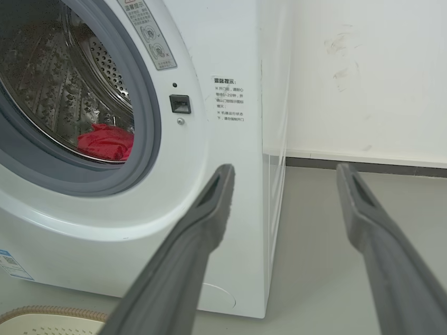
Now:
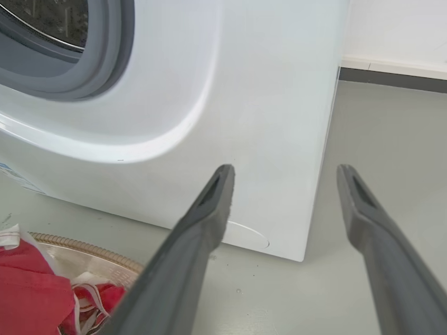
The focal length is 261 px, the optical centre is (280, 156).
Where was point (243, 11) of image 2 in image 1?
[218, 153]
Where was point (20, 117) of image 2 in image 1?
[44, 210]
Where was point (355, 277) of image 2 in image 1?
[310, 327]
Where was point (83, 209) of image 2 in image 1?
[66, 292]
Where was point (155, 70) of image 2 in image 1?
[164, 176]
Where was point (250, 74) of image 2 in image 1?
hidden
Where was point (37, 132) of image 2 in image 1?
[55, 221]
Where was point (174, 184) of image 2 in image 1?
hidden
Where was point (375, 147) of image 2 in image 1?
[320, 219]
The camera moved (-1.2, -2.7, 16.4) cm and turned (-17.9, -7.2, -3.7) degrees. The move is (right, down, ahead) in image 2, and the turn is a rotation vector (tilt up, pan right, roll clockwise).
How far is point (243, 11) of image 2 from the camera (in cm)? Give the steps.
In image 1: (218, 153)
Lens distortion: small
Corrected for the turn = (218, 153) rotated by (17.9, 7.2, 3.7) degrees = (253, 66)
Parallax in y = 66 - 11 = 55 px
Pixels from centre = 66 - 156 = -90 px
Depth = (focal length * move down - pixels from centre * move ahead) / parallax = (261 * (-2.7) - (-90) * 16.4) / 55 = (-704.7 - (-1476)) / 55 = 771.3 / 55 = 14.0 cm
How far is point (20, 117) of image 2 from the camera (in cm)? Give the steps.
In image 1: (44, 210)
Lens distortion: too large to triangulate
Estimated depth ~ 33.4 cm
